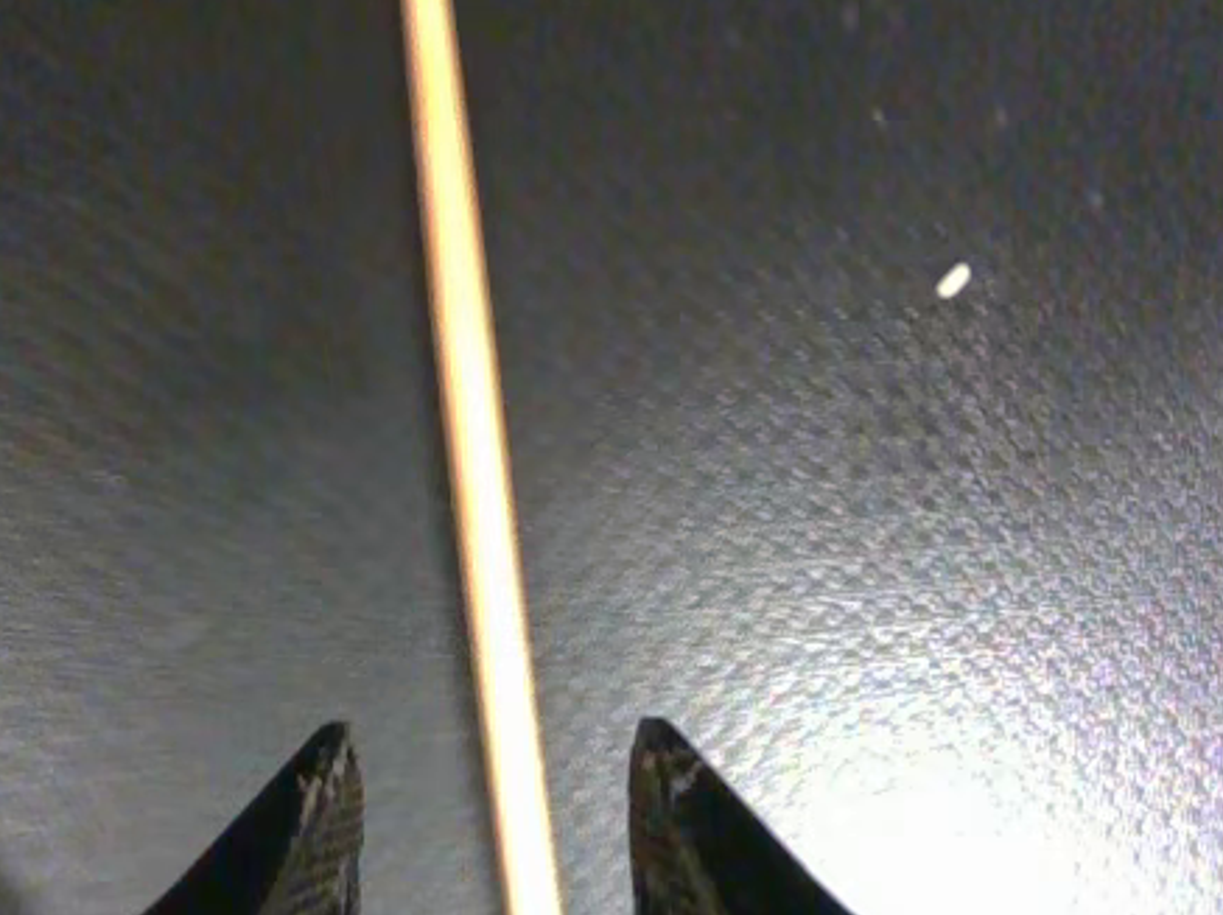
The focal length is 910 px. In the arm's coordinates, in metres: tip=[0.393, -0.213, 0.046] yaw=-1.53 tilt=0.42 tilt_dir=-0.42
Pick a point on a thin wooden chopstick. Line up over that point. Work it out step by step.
Thin wooden chopstick: pixel (435, 79)
Where the gripper would land: (436, 639)
Gap right in the picture ≈ -0.001 m
Gap up in the picture ≈ 0.084 m
Picture right, in the arm's axes = (cos(yaw), sin(yaw)) = (cos(-1.53), sin(-1.53)) = (0.041, -0.999)
Picture up, in the arm's axes = (-sin(yaw), cos(yaw)) = (0.999, 0.041)
Move = gap right × picture right + gap up × picture up = -0.001 × (0.041, -0.999) + 0.084 × (0.999, 0.041) = (0.084, 0.004) m
New position = tip + move = (0.393, -0.213) + (0.084, 0.004) = (0.477, -0.209) m
Distance to move = √(0.084² + 0.004²) = 0.084 m
Lined up before moving (within 0.02 m)? 0.084 ≥ 0.02, so no
